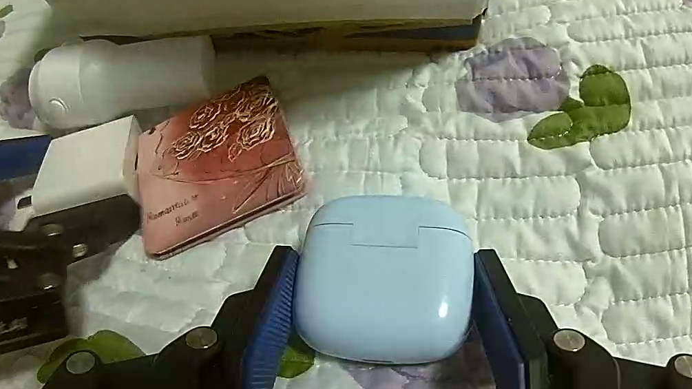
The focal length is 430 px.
Operator: Suppose the arm on whichever side of the frame is closer handles the white cylinder seen at (96, 80). Is that the left-side arm?
A) no
B) yes
Robot: B
Operator: In a horizontally flipped print of this photo, which half, left or right, should you tell a friend to check for the white cylinder seen at (96, 80)?
A) right
B) left
Robot: A
